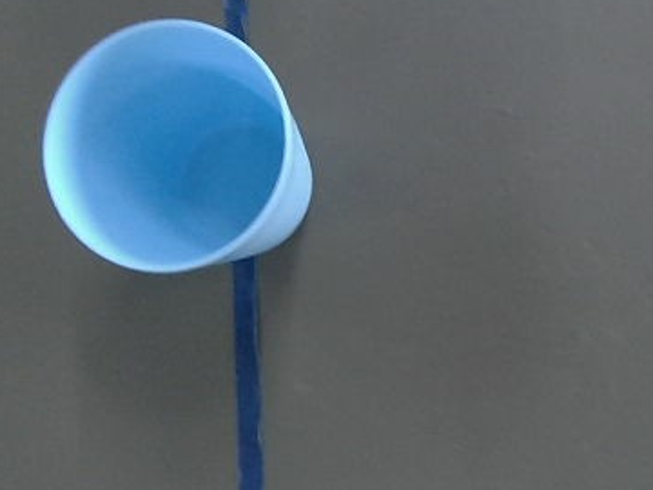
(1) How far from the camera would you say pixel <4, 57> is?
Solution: 14.4 inches from the camera.
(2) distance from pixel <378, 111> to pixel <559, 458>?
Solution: Estimated: 6.0 inches.
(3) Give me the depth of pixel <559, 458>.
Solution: Approximately 12.3 inches.
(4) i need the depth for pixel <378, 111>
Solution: It's 13.2 inches away.
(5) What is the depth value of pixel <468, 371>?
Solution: The camera is 12.6 inches from pixel <468, 371>.
